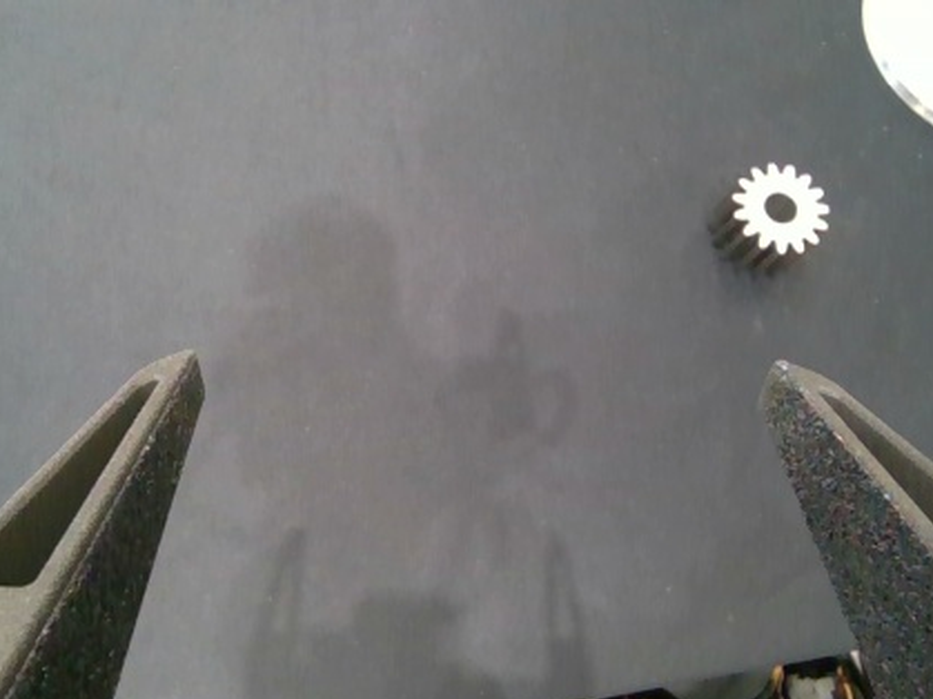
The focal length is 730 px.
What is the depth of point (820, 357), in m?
0.324
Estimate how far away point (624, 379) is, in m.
0.318
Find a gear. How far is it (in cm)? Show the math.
Position in the image: (767, 221)
Opposite edges: (741, 261), (805, 175)
Apparent size = √((805 - 741)² + (261 - 175)²) = 107 px
Real size ≈ 4.5 cm
Depth = focal length · real size / apparent size = 730 · 4.5 / 107 = 30.7 cm
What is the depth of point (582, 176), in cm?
33.9
